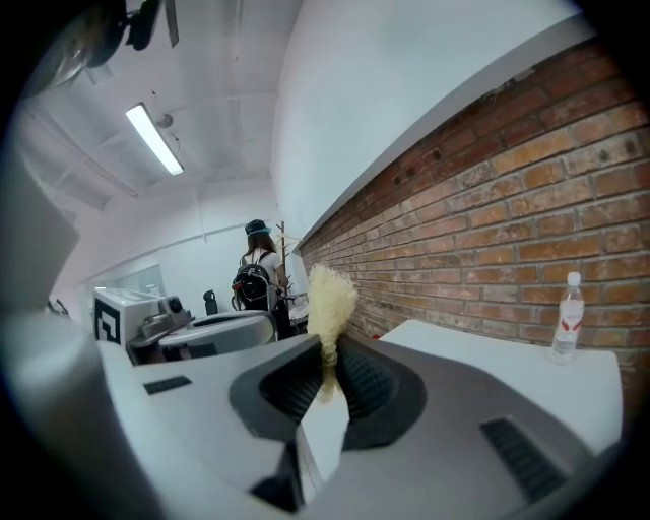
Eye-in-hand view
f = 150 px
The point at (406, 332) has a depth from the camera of 23.2 inches.
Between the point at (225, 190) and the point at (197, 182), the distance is 25.4 inches.
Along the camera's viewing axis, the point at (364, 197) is 31.0 inches out.
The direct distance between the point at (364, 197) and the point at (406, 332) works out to 27.5 inches.
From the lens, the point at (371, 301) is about 38.9 inches away.
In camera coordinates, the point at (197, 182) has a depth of 88.1 inches.
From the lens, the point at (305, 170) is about 41.8 inches away.
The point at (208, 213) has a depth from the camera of 92.0 inches.
